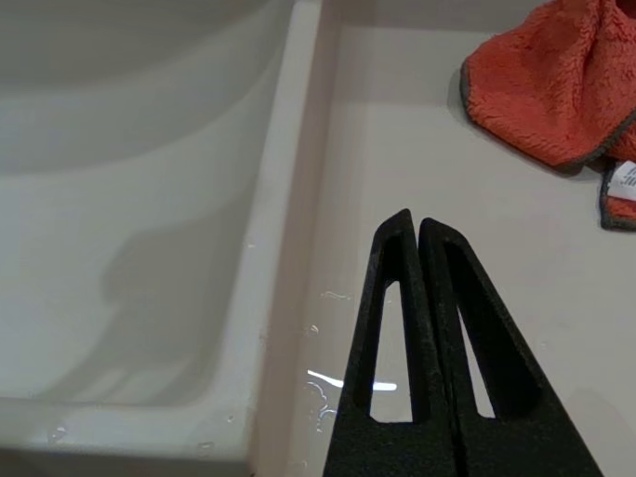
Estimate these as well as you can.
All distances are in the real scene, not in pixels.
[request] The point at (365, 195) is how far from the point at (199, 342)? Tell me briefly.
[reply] Estimated: 0.11 m.
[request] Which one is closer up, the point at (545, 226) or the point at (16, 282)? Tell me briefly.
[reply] Should be the point at (545, 226).
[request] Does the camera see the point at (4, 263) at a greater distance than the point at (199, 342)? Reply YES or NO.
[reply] YES
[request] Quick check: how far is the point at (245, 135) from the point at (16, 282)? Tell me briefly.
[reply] 0.15 m
